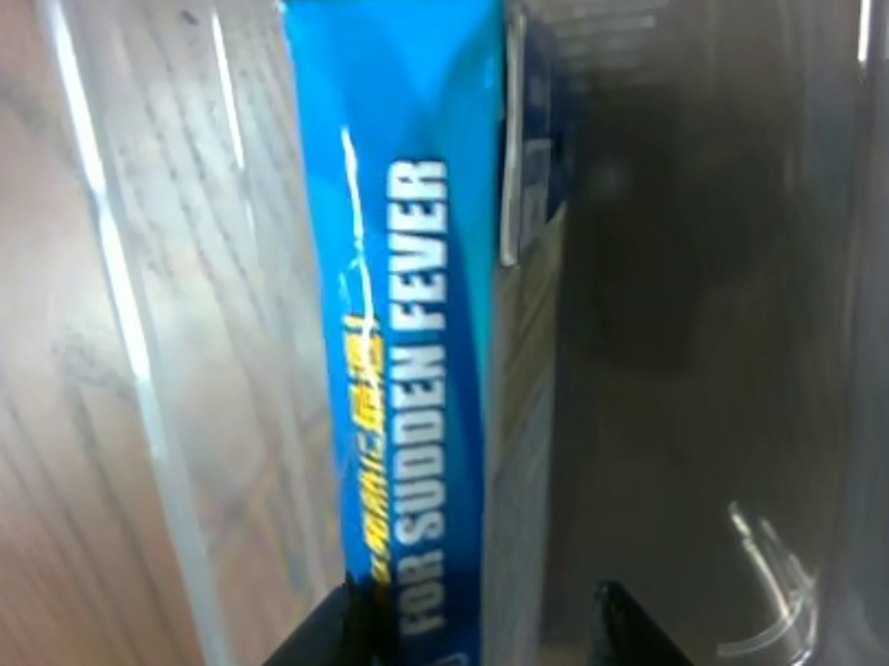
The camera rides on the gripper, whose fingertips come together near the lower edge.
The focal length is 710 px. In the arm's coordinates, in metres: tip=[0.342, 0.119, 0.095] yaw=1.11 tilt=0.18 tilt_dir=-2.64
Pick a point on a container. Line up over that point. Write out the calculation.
Container: pixel (870, 319)
Spot straight below the gripper: (538, 383)
Gap right in the image ≈ 0.081 m
Gap up in the image ≈ 0.023 m
Image right, in the arm's axes = (cos(yaw), sin(yaw)) = (cos(1.11), sin(1.11)) = (0.445, 0.896)
Image up, in the arm's axes = (-sin(yaw), cos(yaw)) = (-0.896, 0.445)
Move = gap right × image right + gap up × image up = 0.081 × (0.445, 0.896) + 0.023 × (-0.896, 0.445) = (0.015, 0.083) m
Goal = tip + move = (0.342, 0.119) + (0.015, 0.083) = (0.357, 0.202) m
Distance to move = √(0.015² + 0.083²) = 0.084 m
Lined up already (within 0.02 m)? 0.084 ≥ 0.02, so no
